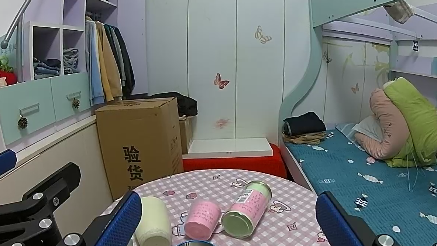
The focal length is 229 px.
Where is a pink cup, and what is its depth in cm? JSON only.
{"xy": [203, 218], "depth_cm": 41.6}
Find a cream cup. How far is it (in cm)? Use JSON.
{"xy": [153, 230], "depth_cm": 36.1}
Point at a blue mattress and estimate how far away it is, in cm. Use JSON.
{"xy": [411, 196], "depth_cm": 87.1}
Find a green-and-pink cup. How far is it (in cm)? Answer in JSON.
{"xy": [247, 213], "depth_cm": 41.5}
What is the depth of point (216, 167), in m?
1.649
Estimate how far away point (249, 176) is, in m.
0.687
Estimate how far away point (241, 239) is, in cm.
42.5
